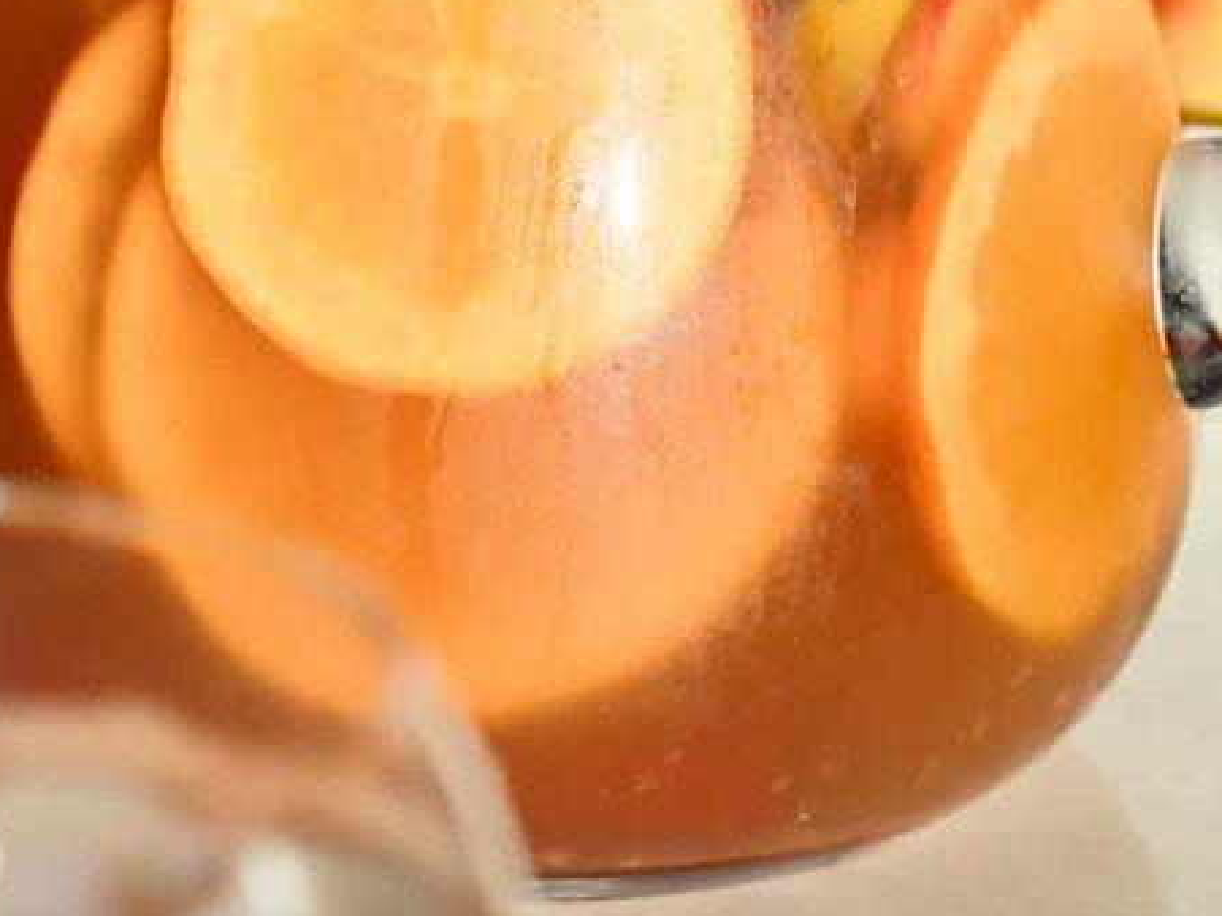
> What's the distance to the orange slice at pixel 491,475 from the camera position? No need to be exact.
Roughly 54 cm.
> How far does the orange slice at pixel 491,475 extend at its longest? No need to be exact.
Roughly 7 cm.
